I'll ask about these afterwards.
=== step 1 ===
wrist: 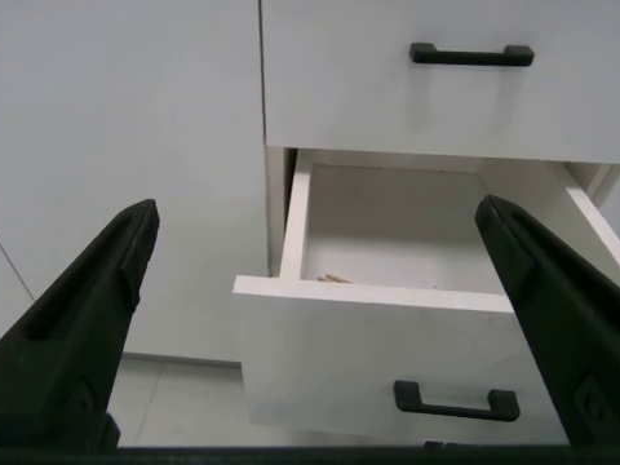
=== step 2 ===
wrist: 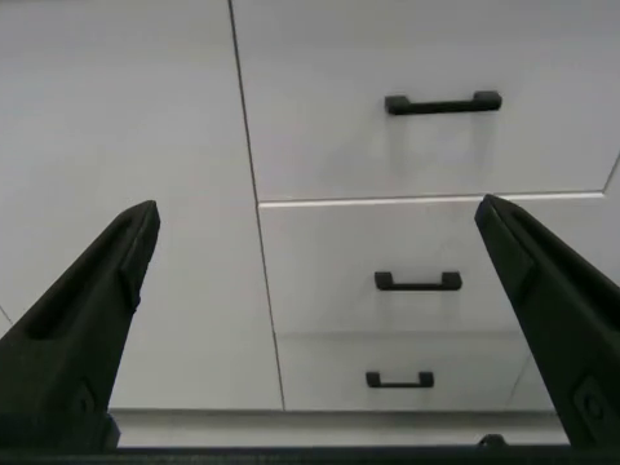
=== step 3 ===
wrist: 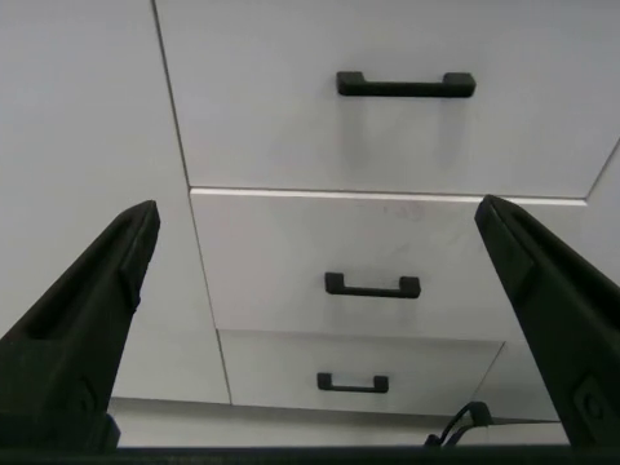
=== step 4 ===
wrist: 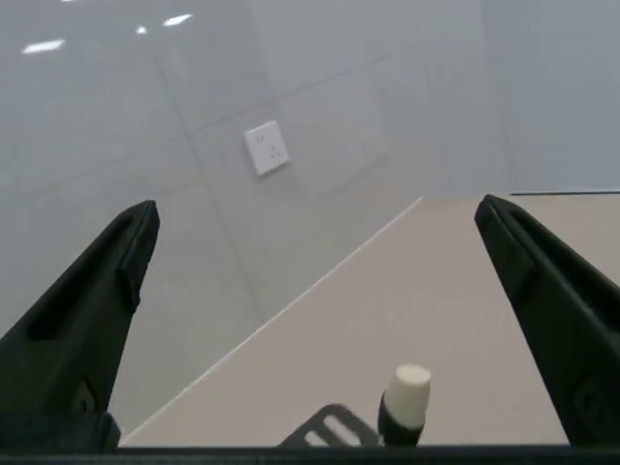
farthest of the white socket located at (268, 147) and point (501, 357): white socket located at (268, 147)
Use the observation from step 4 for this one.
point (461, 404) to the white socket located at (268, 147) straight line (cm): 57
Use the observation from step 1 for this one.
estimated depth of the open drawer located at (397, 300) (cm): 28
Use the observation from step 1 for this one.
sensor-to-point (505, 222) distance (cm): 12
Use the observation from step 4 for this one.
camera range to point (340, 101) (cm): 102
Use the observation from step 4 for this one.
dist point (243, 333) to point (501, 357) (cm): 45
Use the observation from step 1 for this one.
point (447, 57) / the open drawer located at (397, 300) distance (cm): 22
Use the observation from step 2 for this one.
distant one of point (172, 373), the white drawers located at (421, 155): point (172, 373)
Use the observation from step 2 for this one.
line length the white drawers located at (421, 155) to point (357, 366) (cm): 33
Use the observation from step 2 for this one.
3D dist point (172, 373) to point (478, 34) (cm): 57
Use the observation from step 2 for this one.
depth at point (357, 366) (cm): 62
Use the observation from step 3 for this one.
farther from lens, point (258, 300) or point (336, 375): point (336, 375)
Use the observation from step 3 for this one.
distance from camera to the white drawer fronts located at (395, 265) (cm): 45
